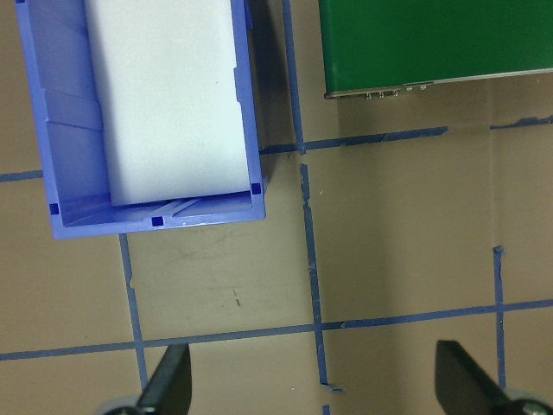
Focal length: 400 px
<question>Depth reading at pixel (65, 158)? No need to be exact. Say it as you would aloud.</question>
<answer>Thirty-nine centimetres.</answer>
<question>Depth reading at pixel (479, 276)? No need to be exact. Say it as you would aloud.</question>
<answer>Fifty-two centimetres.</answer>
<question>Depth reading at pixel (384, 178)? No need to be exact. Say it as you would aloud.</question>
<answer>Fifty-one centimetres.</answer>
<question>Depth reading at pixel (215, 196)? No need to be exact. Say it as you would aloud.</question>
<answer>Forty-eight centimetres.</answer>
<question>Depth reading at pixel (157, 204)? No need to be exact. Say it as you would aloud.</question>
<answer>Forty-eight centimetres.</answer>
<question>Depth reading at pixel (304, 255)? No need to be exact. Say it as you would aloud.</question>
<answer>Fifty-two centimetres.</answer>
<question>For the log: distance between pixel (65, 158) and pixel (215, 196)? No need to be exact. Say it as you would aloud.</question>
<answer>Sixteen centimetres.</answer>
